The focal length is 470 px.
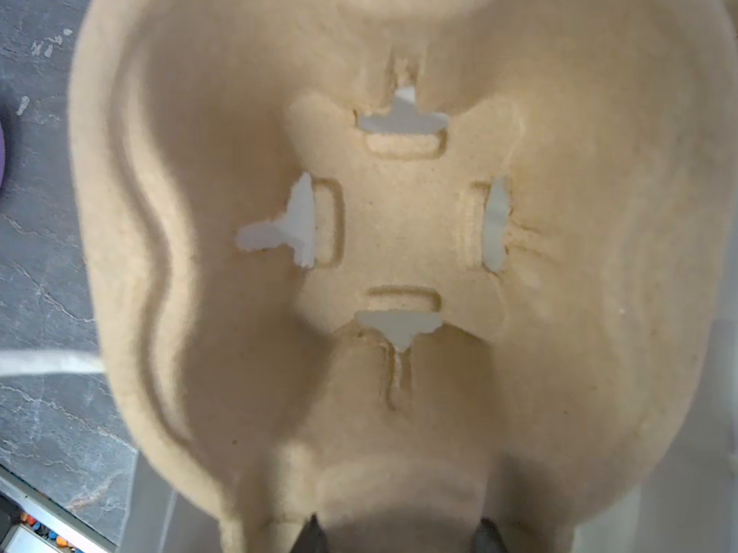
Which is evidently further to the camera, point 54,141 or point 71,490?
point 54,141

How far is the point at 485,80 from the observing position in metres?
0.08

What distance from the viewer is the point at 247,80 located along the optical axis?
0.272 ft

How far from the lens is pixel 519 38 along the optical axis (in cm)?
7.0

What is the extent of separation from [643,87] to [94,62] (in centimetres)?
7.9

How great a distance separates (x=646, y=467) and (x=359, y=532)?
0.160 ft

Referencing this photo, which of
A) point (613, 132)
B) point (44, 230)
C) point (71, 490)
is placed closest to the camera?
point (613, 132)

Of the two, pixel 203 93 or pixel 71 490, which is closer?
pixel 203 93

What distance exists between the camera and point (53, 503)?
1.232 ft

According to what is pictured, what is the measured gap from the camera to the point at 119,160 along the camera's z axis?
0.07 meters

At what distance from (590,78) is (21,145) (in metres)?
0.47

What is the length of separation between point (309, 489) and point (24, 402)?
39.5 cm

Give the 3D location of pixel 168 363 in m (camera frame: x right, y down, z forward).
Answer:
(-0.034, 0.014, 0.081)

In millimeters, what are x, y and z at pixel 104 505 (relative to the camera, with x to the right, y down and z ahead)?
(-201, 164, 367)

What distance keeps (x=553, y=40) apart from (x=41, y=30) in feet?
1.61

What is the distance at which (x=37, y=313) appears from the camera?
38.7cm

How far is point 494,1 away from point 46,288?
0.43 meters

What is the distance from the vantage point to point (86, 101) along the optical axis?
7.2cm

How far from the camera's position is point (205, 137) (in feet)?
0.27

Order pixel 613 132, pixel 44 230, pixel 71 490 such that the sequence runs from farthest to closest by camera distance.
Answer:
pixel 44 230
pixel 71 490
pixel 613 132

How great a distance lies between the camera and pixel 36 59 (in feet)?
1.36

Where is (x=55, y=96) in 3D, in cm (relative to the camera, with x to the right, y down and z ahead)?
(-26.1, -14.1, 40.9)

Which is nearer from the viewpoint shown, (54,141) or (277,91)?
(277,91)
